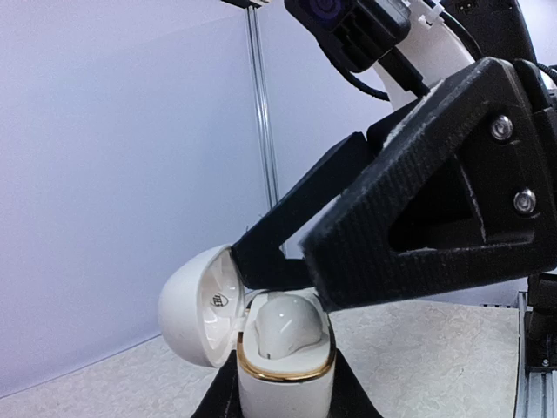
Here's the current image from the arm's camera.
Compute the depth of the small white egg-shaped charging case seen at 283,383 in camera coordinates. (in cm) Leave out the unit. 5.2
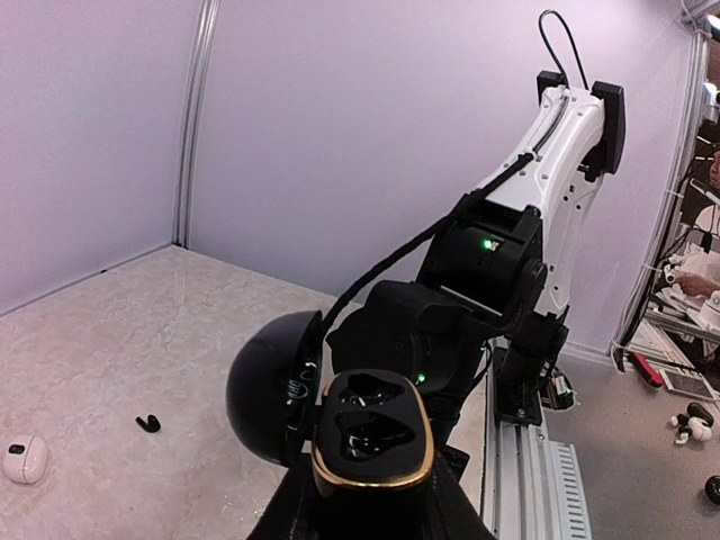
Compute the depth of the grey floor seen at 630,473 in camera coordinates. (in cm) Leave out the unit. 39.5
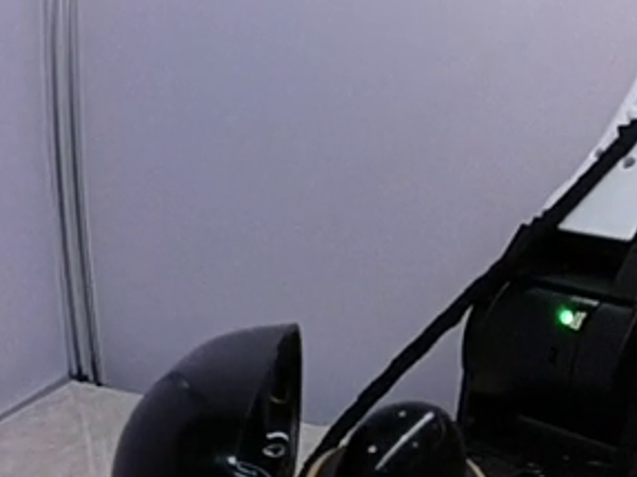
Compute the depth of the surface at 298,32 in camera coordinates. (in cm) Leave out the unit. 80.4
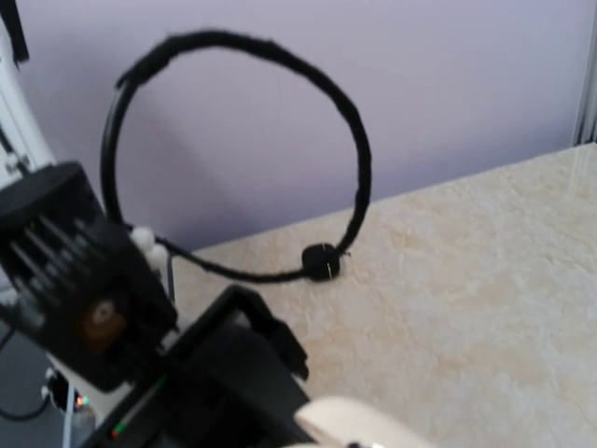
Compute the depth of the case seen at 359,425 in camera coordinates. (in cm) Leave out the unit. 10.9
